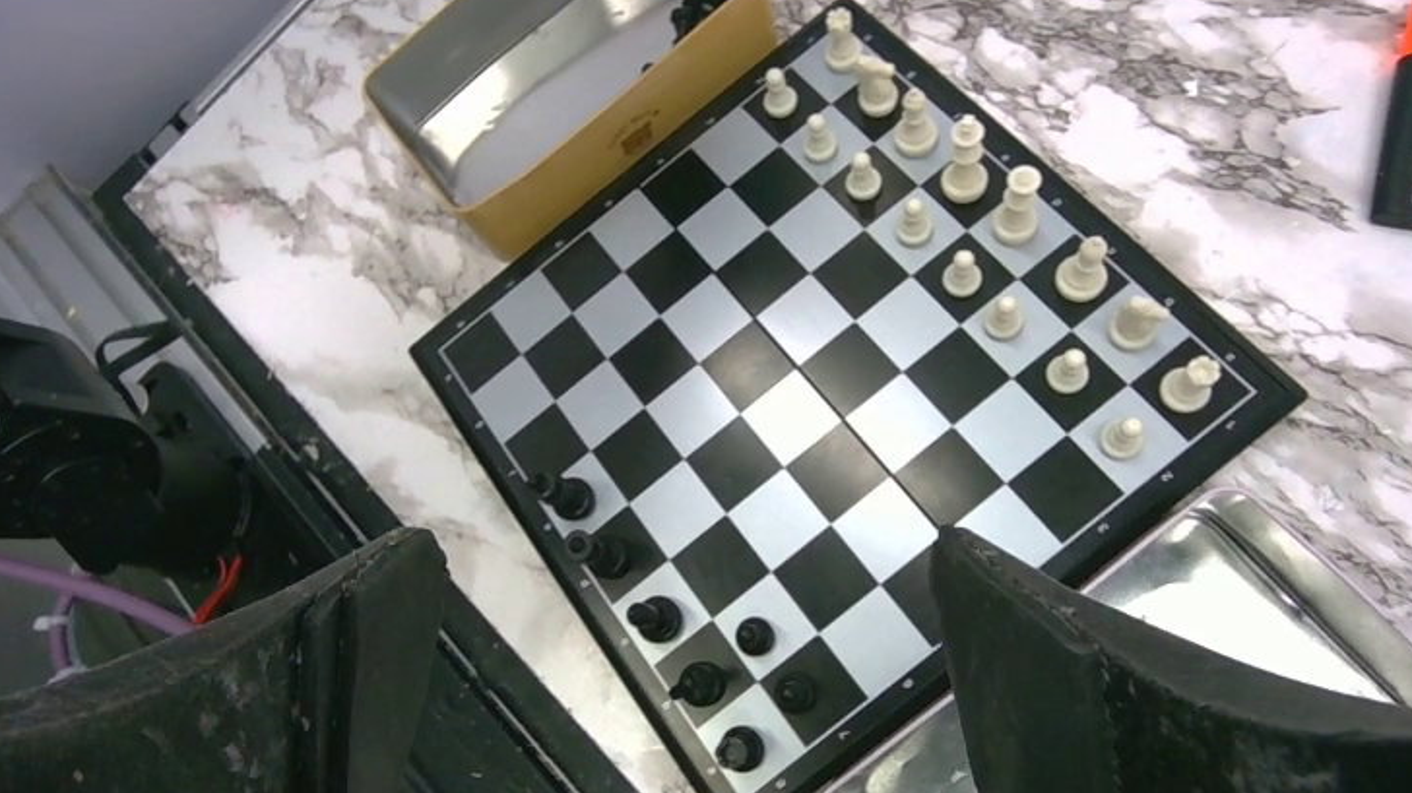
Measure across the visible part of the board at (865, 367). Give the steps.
Physical size ≈ 28.0 cm
Edge pixels: (575, 602), (1079, 195)
Size in the image = √((1079 - 575)² + (602 - 195)²) = 648 px
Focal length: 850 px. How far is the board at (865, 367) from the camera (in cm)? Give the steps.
Distance from the camera = focal length × physical size / size in the image = 850 × 28.0 / 648 = 36.7 cm
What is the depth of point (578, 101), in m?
0.46
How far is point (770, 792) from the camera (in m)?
0.33
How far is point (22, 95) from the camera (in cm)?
50.8
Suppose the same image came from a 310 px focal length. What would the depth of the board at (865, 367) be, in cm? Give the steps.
Distance from the camera = focal length × physical size / size in the image = 310 × 28.0 / 648 = 13.4 cm
